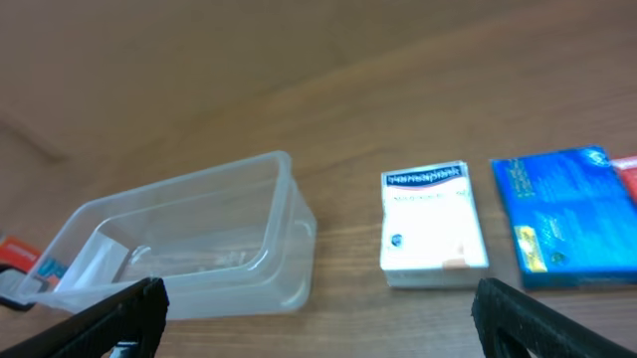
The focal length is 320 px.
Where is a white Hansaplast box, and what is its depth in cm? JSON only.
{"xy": [432, 245], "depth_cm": 25.8}
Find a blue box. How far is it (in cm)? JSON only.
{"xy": [569, 205], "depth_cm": 24.1}
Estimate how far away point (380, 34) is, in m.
0.56
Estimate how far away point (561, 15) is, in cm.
45.2
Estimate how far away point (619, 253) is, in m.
0.21
